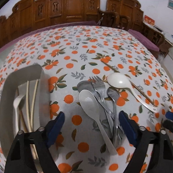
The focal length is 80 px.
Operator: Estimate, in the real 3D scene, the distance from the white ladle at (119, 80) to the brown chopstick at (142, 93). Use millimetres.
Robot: It's about 85 millimetres.
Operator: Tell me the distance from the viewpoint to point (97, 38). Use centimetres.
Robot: About 34.2 centimetres.
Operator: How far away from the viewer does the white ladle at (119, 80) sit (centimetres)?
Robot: Its depth is about 19.2 centimetres.
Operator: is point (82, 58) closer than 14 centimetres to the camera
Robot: no
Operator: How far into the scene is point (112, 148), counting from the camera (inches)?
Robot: About 4.8 inches from the camera.
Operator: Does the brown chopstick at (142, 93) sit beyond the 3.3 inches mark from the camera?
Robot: yes
